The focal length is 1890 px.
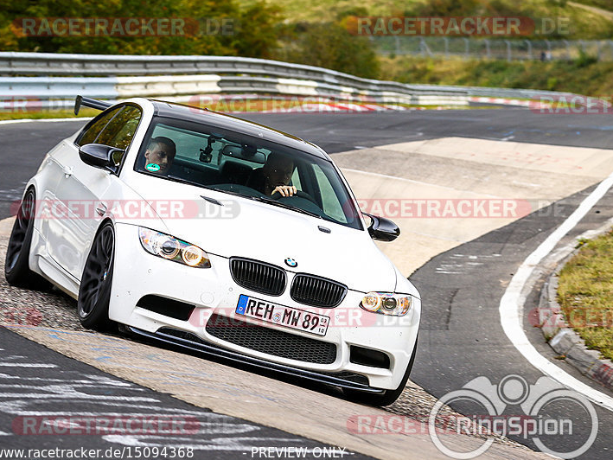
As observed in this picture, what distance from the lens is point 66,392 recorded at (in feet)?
29.6

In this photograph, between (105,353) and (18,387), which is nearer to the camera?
(18,387)

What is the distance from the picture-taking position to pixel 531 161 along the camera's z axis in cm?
3739

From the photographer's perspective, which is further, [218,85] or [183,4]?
[183,4]

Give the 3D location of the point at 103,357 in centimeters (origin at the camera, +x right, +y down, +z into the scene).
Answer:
(-114, 71, 1057)

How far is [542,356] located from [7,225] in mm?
6104

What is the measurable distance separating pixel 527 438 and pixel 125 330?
273cm

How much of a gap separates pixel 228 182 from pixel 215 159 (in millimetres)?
397

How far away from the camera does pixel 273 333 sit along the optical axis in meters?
11.4

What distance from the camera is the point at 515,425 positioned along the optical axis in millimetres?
12803

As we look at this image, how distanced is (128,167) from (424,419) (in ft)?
9.13

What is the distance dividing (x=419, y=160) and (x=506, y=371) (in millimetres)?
20654

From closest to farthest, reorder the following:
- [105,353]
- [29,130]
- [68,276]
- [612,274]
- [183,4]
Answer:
1. [105,353]
2. [68,276]
3. [612,274]
4. [29,130]
5. [183,4]

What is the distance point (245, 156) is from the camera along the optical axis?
553 inches

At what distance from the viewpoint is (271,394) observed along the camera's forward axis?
10460 millimetres

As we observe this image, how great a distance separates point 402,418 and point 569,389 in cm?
335

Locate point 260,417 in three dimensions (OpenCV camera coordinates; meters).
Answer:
(-0.22, 0.91, 9.21)

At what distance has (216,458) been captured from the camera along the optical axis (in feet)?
25.5

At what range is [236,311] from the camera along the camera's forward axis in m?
11.2

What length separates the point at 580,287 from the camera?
20404mm

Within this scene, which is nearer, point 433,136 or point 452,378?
point 452,378

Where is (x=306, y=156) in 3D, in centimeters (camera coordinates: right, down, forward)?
(0, -58, 1478)

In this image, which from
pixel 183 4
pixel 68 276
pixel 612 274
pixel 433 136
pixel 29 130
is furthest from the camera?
pixel 183 4
